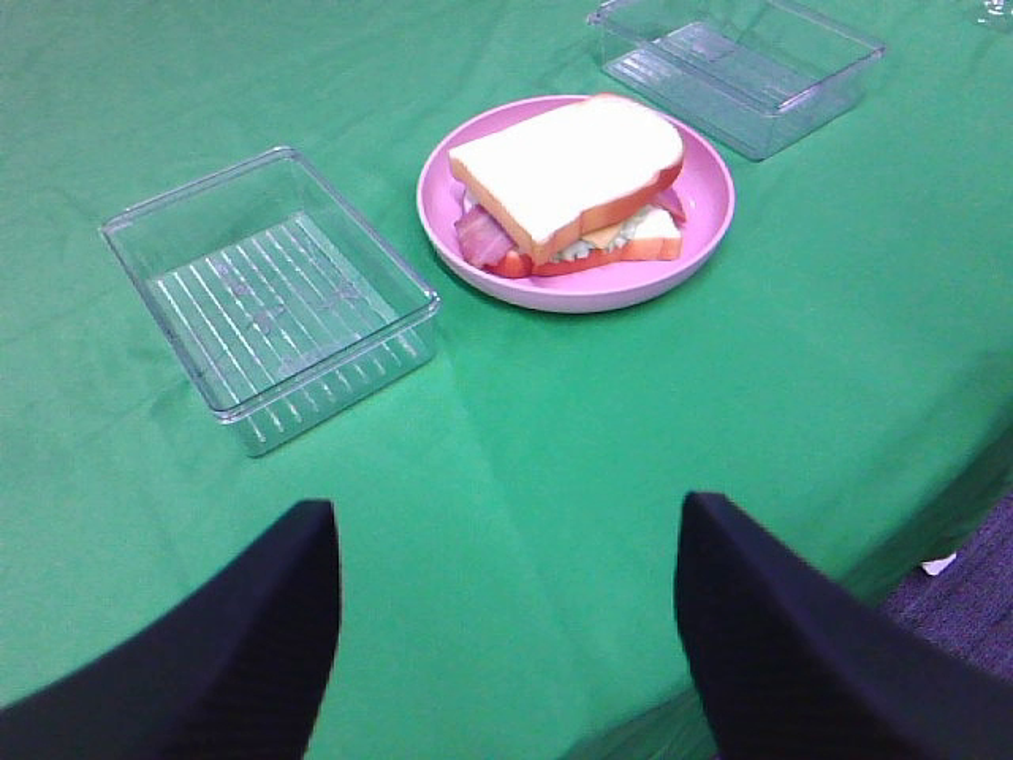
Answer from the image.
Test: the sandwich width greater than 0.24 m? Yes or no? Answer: no
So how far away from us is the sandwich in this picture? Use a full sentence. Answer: From the lens, the sandwich is about 0.483 m away.
